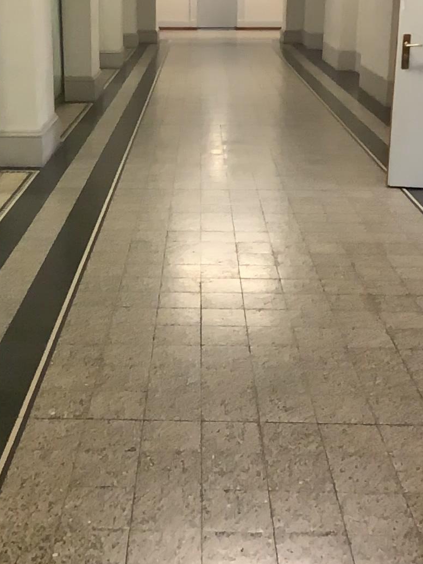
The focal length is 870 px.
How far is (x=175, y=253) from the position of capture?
4.73 metres

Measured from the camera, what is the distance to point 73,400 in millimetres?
3181

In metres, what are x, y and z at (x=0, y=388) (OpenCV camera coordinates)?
(-0.79, 0.39, 3.26)

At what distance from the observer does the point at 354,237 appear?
5.01 metres

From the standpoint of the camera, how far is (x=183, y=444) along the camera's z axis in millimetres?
2920

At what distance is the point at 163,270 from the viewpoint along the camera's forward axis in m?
4.50

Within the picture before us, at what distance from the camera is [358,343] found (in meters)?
3.68

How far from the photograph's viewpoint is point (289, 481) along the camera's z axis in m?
2.74

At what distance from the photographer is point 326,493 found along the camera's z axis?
106 inches

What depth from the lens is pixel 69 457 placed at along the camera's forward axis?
283 cm
